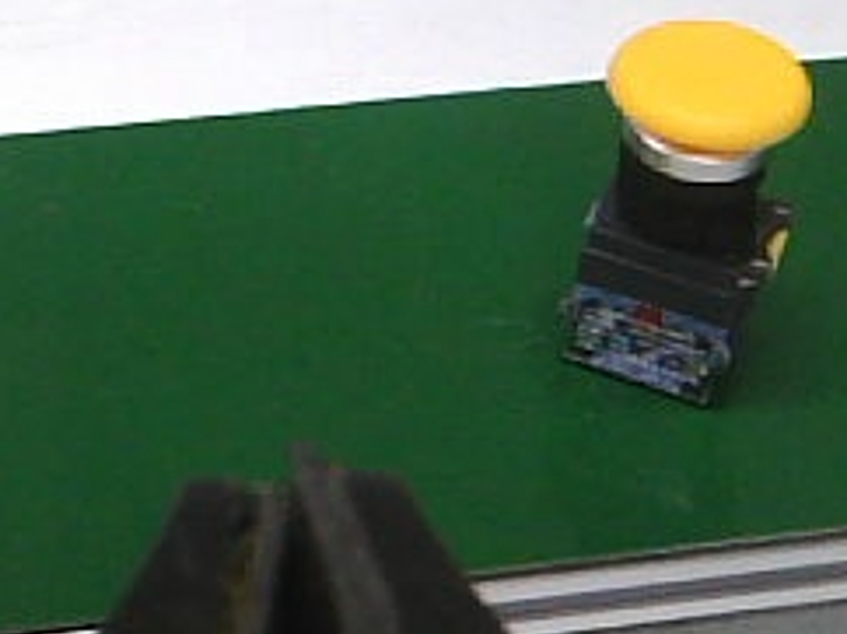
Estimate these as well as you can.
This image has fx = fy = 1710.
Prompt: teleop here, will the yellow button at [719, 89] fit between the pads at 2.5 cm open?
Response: no

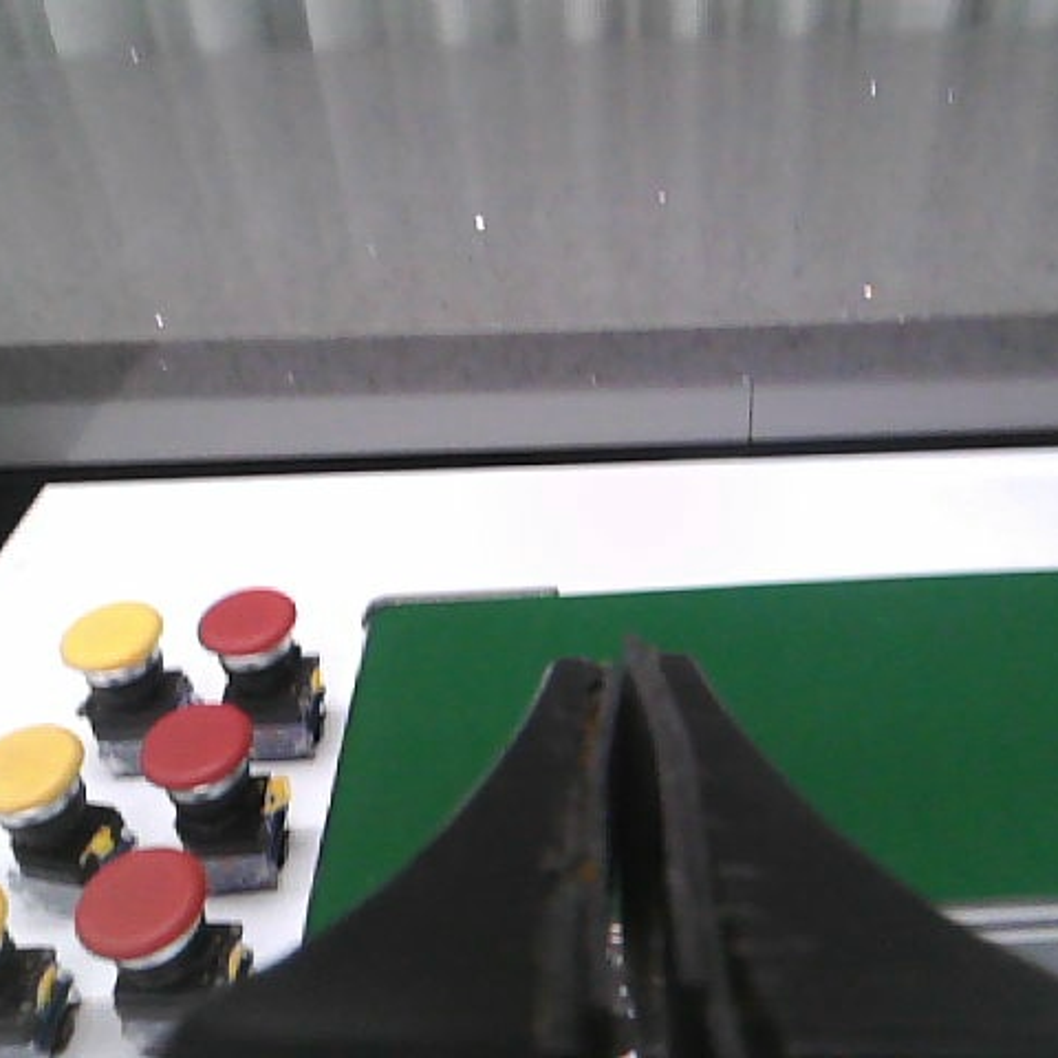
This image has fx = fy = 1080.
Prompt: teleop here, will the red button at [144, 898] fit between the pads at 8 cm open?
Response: yes

